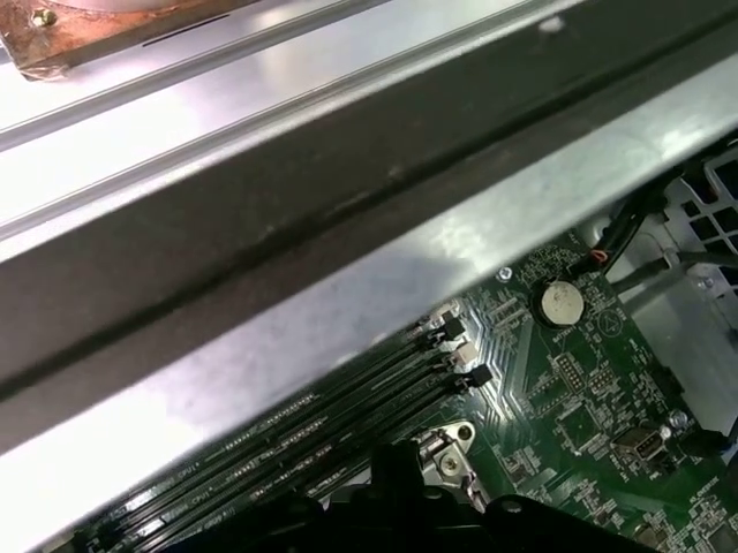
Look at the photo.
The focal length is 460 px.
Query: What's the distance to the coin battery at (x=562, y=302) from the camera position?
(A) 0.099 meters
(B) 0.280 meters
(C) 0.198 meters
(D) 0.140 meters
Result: C
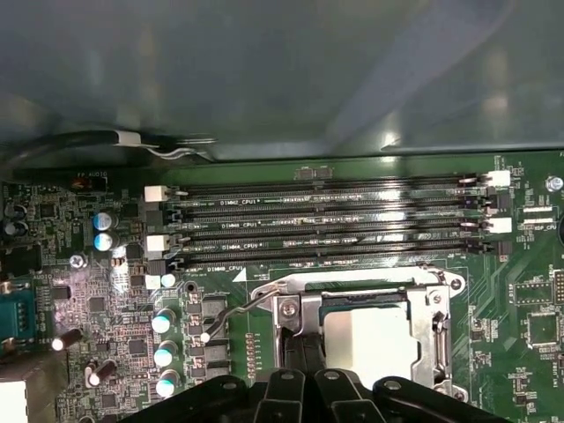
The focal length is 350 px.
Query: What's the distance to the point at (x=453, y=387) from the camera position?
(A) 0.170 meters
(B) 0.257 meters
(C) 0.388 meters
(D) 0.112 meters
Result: A
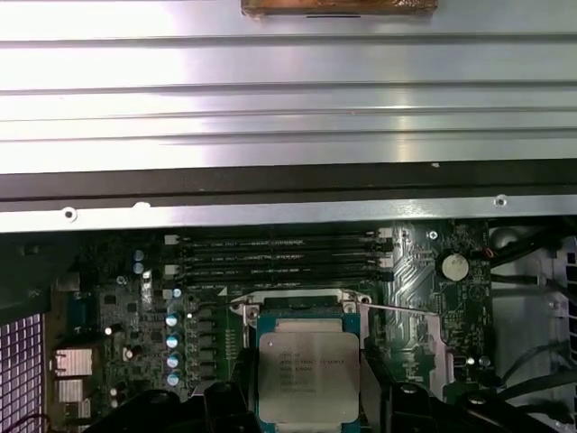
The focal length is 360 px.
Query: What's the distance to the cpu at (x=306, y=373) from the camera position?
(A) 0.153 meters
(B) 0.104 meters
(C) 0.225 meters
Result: A
